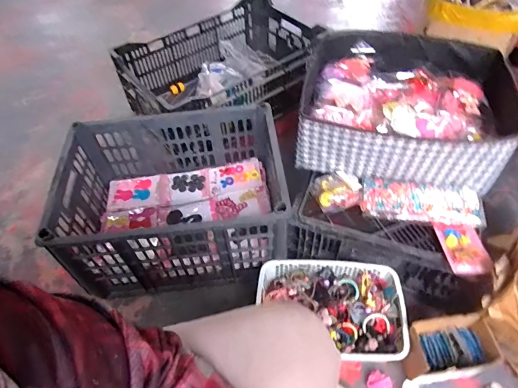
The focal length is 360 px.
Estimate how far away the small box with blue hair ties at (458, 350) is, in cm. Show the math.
Opposite edges: (403, 364), (498, 347)
Real size ≈ 19.0 cm
Apparent size = √((498 - 403)² + (364 - 347)²) = 97 px
Distance = focal length · real size / apparent size = 360 · 19.0 / 97 = 70.5 cm
